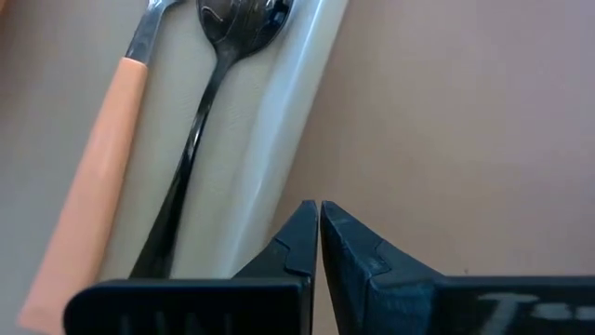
Give me the range from the camera to point (62, 66). -> 0.151 meters
In the actual world, point (300, 50) is how far from point (403, 206)? -> 0.098 meters
between point (19, 93) and point (551, 126) which is further from camera -> Point (551, 126)
Compute the norm of the vector from point (543, 217) to point (119, 31). -> 0.256 meters
